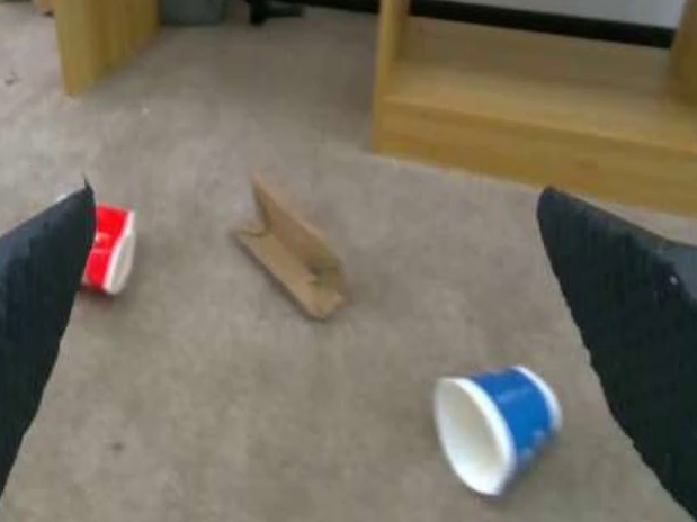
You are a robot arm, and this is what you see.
Measure the straight-line distance from the surface at (276, 38) to the surface at (112, 144).
(a) 164 cm (b) 55 cm (c) 95 cm (d) 283 cm
-> (b) 55 cm
Which is farther from the spot the photo was taken from, the surface at (112, 144) or the surface at (276, 38)?
(a) the surface at (276, 38) (b) the surface at (112, 144)
-> (a) the surface at (276, 38)
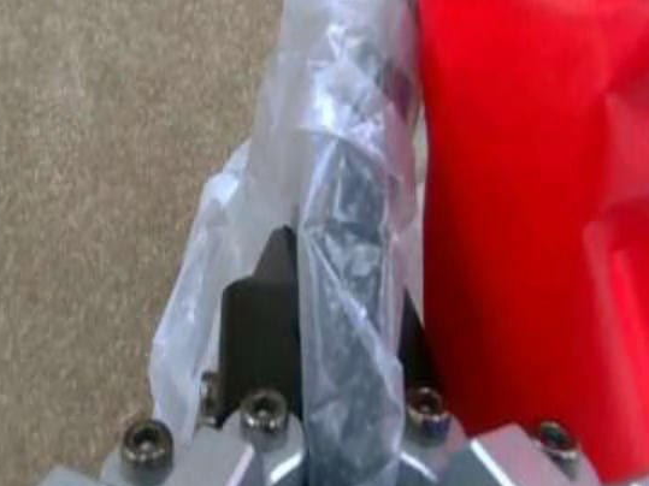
Measure the straight-line distance from the surface at (55, 43) to the surface at (51, 342).
(a) 27 cm (b) 16 cm
-> (b) 16 cm
